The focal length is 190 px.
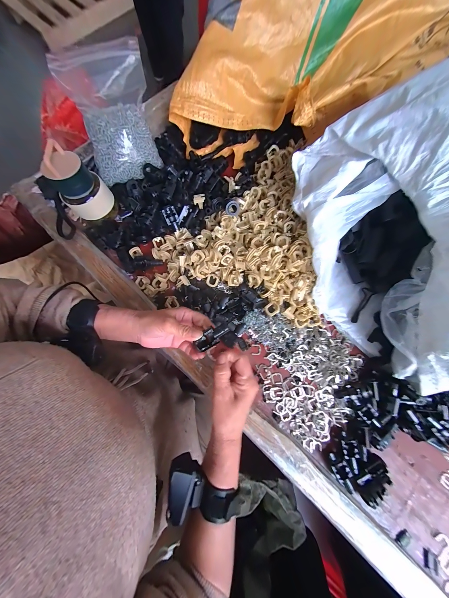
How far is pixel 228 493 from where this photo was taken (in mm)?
231

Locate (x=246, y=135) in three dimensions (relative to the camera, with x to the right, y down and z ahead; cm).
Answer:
(4.9, -36.9, 43.5)

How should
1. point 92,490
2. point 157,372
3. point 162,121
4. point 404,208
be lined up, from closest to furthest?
point 92,490 < point 404,208 < point 157,372 < point 162,121

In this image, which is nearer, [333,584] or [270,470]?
[270,470]

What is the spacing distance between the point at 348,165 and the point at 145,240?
0.373 metres

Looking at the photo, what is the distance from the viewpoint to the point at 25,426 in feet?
0.506

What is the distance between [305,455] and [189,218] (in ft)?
1.539

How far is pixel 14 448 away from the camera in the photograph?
0.143m

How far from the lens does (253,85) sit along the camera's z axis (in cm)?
39.0

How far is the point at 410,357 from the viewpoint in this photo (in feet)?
0.942

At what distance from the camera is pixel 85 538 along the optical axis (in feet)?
0.448

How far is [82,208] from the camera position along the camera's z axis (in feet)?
1.172

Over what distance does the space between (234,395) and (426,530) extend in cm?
39.5

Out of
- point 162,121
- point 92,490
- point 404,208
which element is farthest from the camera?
point 162,121

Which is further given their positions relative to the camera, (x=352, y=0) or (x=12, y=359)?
(x=352, y=0)

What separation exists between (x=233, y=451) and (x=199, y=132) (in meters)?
0.597

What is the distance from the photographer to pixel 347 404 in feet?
1.114

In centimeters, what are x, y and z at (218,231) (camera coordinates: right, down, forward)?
(-1.2, -12.5, 35.6)

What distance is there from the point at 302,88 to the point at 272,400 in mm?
539

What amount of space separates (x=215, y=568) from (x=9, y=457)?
246mm

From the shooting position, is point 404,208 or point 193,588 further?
point 404,208

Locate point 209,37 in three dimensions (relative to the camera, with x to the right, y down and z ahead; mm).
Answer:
(-27, -484, 356)

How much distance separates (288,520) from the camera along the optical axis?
463 mm
